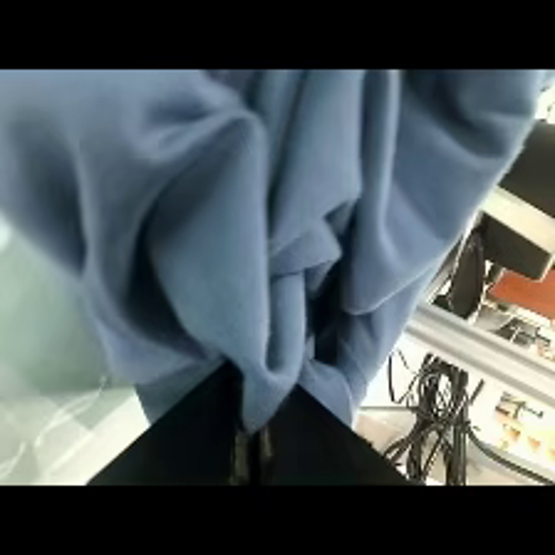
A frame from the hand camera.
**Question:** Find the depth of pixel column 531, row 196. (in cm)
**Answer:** 49.6 cm

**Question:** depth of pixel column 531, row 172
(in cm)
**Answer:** 50.6 cm

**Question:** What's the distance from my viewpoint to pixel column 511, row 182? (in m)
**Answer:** 0.510 m

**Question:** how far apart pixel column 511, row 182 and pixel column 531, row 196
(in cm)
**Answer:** 2.3 cm

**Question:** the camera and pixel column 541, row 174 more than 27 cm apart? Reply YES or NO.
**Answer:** YES

